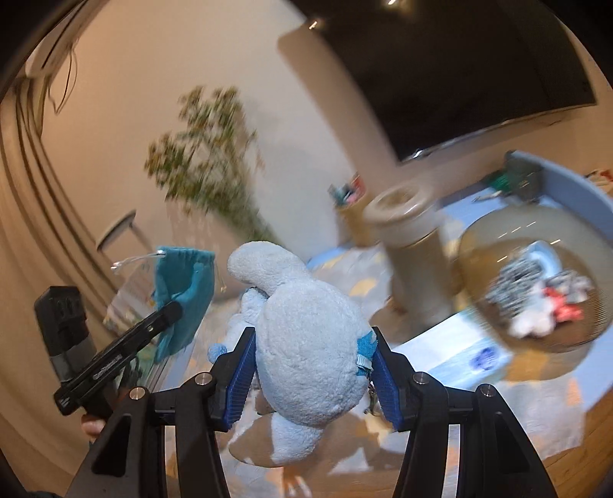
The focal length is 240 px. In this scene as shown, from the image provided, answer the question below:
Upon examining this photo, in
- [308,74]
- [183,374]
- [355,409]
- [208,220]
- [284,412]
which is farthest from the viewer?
[208,220]

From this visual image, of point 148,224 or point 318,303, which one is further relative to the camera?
point 148,224

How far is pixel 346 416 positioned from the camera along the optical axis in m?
0.268

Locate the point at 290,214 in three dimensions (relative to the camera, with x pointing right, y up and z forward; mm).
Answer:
(-48, 151, 615)

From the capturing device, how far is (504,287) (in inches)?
7.63

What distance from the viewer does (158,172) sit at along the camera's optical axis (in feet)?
1.578

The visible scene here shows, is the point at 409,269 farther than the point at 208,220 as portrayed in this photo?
No

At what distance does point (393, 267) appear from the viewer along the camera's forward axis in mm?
238

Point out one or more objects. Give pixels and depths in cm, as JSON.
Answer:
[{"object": "pencil holder", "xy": [351, 215], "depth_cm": 51.0}, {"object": "round woven basket", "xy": [483, 241], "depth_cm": 29.8}, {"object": "tall beige cylinder", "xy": [414, 253], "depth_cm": 20.2}, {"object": "pale blue plush toy", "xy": [307, 345], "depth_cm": 9.9}, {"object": "tissue box", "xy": [460, 353], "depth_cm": 19.6}]

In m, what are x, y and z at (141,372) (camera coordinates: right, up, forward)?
(-0.536, -0.324, 0.567)

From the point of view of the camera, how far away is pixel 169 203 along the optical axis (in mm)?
610

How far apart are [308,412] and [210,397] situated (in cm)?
4.7

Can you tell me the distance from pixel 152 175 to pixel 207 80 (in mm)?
288

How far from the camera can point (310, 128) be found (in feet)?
1.579

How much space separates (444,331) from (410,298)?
5.6 cm

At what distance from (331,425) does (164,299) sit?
0.256m

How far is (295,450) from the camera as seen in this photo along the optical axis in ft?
0.326

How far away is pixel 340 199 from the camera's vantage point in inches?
20.70
